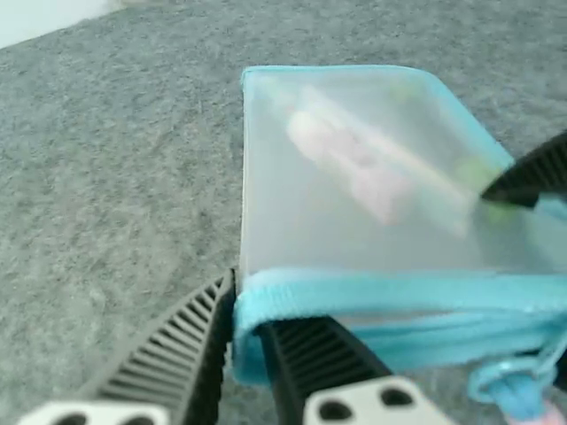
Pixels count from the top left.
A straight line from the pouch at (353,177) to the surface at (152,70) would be 190 millimetres long.
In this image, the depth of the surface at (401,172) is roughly 188 millimetres.
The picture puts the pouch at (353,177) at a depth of 188 millimetres.
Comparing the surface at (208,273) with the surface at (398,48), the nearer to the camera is the surface at (208,273).
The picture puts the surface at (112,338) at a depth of 184 millimetres.
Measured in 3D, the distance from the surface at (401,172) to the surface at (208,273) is 104 millimetres.
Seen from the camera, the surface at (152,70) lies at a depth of 295 millimetres.
